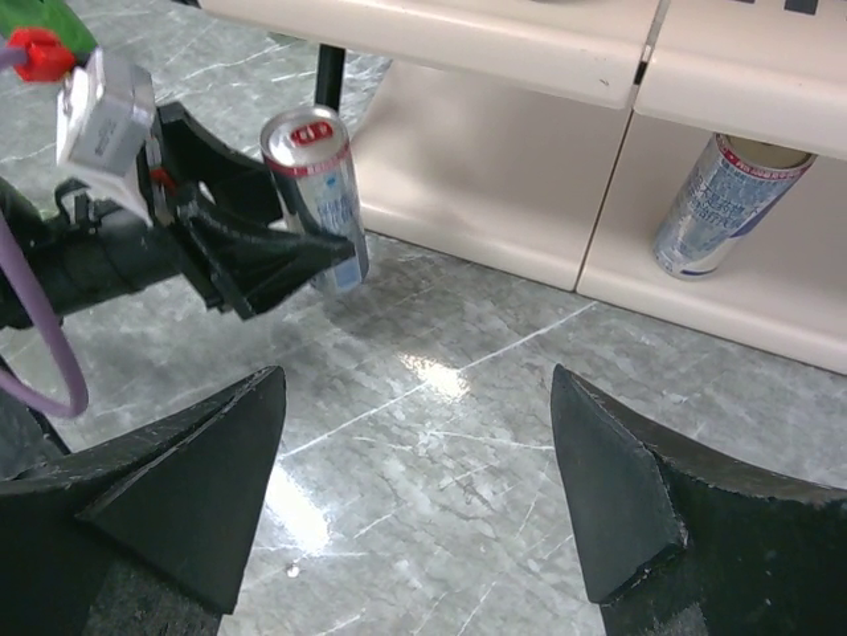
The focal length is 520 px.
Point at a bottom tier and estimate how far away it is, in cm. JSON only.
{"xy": [483, 171], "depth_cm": 44.6}
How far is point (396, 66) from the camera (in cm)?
49.8
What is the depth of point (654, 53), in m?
0.217
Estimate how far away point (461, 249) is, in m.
0.437
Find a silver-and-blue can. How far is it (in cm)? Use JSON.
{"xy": [739, 178], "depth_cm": 28.8}
